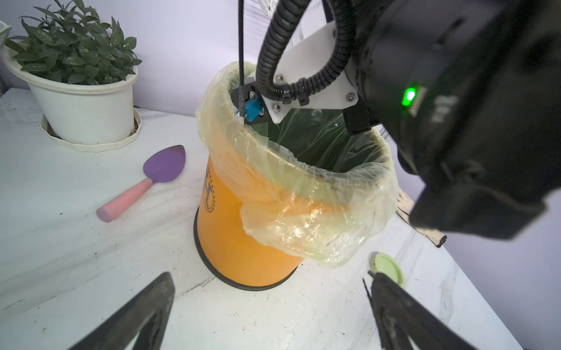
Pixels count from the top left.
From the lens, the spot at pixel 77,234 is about 29.9 cm away.
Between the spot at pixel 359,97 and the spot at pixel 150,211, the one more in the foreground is the spot at pixel 359,97.
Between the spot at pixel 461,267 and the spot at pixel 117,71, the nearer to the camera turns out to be the spot at pixel 117,71.
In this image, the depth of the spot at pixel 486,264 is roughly 56.9 cm.
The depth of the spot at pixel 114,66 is 34.3 cm.
